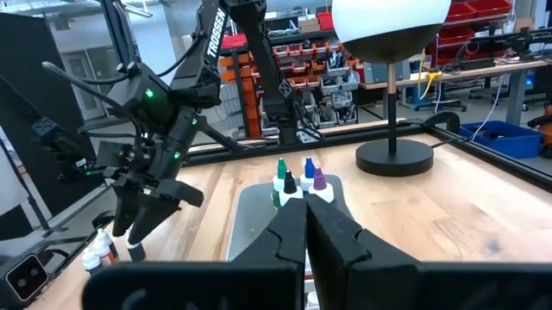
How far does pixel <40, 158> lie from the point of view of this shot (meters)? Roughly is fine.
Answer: Approx. 2.37 meters.
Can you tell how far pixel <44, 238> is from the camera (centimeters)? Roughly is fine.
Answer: Approx. 226 centimeters.
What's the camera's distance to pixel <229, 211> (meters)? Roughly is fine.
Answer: Approx. 0.50 meters.
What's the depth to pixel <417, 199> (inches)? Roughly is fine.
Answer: Approx. 18 inches.
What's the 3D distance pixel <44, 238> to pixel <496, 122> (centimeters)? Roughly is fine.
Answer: Approx. 396 centimeters.
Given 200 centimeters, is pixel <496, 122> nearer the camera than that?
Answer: No.
